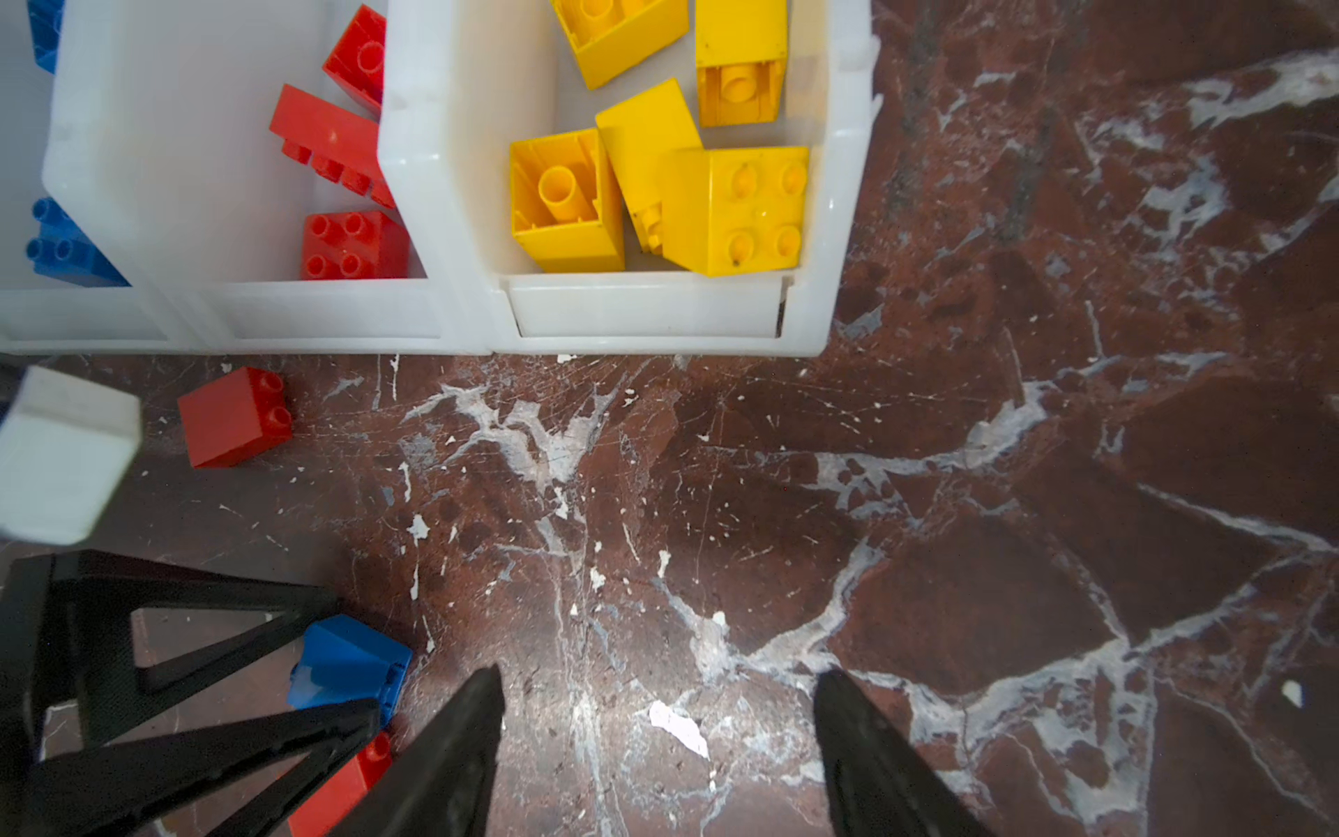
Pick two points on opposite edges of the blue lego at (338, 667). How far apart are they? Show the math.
Actual size ≈ 4.2 cm
Edge pixels: (301, 655), (402, 688)
Apparent size = √((402 - 301)² + (688 - 655)²) = 106 px
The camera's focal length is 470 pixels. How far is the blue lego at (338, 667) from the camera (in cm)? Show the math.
Distance = focal length · actual size / apparent size = 470 · 4.2 / 106 = 18.6 cm
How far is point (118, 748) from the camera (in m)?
0.116
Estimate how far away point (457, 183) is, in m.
0.141
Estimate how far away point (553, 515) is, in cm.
19.8
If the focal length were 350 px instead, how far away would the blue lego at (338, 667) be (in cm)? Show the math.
Distance = focal length · actual size / apparent size = 350 · 4.2 / 106 = 13.9 cm
